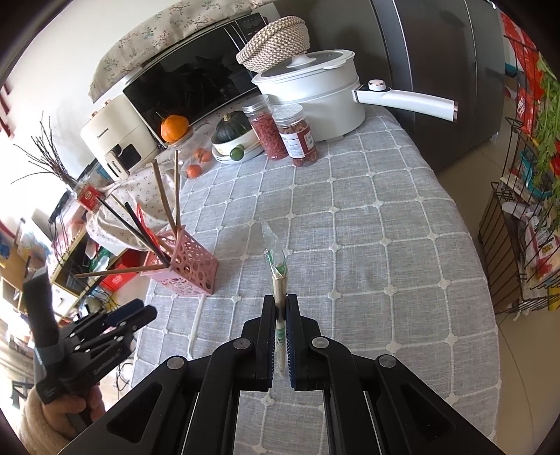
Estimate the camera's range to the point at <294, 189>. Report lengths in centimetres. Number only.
38.7
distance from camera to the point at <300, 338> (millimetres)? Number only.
82
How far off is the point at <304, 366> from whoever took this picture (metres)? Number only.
0.069
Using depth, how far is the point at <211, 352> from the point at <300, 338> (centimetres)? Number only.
25.0
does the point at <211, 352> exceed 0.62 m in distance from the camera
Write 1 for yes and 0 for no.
0
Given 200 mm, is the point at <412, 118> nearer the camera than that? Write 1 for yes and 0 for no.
0
